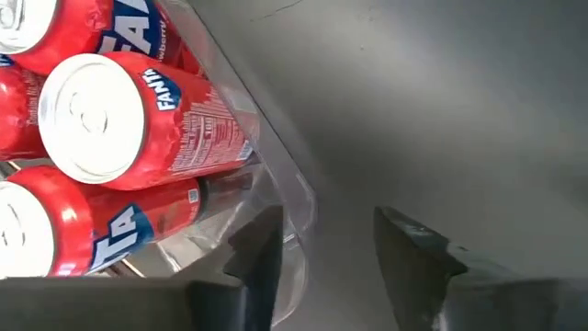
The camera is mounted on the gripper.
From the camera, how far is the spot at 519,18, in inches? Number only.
7.7

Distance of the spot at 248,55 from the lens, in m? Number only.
0.238

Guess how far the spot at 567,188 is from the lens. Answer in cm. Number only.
19.8

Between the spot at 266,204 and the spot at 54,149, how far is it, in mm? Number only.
141

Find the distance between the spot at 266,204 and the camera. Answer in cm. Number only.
24.1

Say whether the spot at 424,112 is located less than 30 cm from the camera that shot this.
yep

